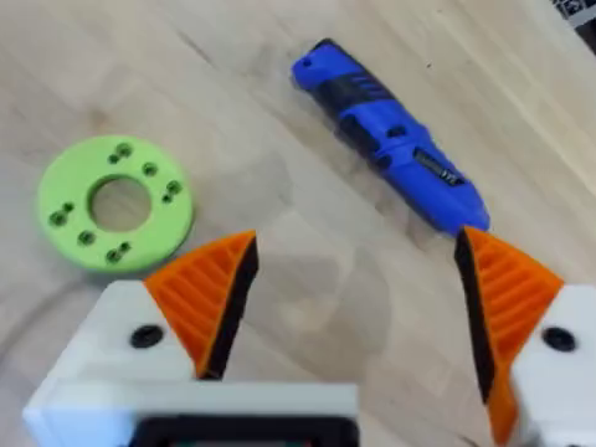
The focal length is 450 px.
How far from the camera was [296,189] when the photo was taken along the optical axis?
1.170 ft

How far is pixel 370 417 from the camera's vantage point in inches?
14.29

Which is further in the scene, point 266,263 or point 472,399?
point 472,399

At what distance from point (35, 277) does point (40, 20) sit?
16.7 cm

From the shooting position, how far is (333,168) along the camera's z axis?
0.368 m

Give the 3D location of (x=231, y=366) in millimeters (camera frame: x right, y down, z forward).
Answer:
(-47, 103, 332)

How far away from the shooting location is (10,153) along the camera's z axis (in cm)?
30.0

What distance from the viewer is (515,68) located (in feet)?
1.443

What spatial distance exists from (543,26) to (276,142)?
32.9 cm

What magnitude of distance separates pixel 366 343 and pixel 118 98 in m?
0.259

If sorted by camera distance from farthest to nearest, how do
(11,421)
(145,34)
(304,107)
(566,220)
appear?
(566,220) > (304,107) > (145,34) > (11,421)

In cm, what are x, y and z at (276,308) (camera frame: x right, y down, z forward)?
(-1.6, 6.4, 34.5)

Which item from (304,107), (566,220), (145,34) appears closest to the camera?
(145,34)

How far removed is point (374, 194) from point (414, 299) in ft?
0.317

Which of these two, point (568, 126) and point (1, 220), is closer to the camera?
point (1, 220)

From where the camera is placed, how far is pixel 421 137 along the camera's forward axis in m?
0.349

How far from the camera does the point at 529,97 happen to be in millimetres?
442

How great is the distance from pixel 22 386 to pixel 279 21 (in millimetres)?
310

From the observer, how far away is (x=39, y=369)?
0.974 feet

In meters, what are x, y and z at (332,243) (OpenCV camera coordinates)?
(0.028, 0.016, 0.363)

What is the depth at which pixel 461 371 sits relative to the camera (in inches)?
15.43

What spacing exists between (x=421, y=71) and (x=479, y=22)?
9.3 cm
